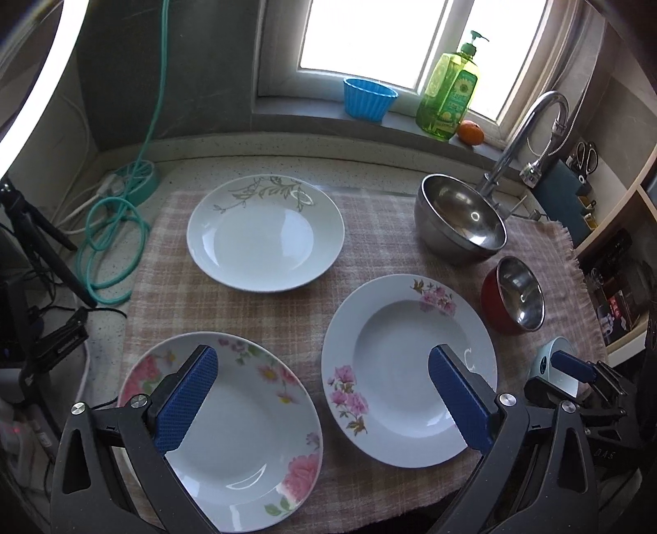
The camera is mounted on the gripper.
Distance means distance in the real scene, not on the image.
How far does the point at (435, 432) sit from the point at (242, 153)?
approximately 52.6 centimeters
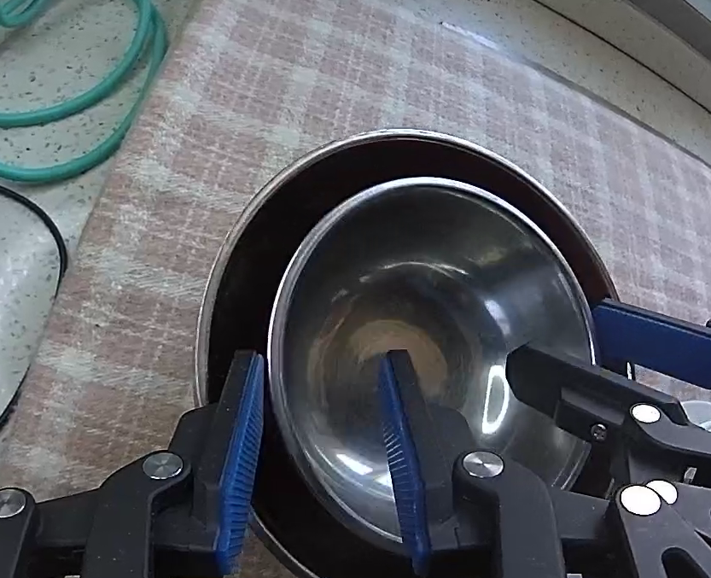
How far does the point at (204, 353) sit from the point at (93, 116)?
approximately 17.8 centimeters
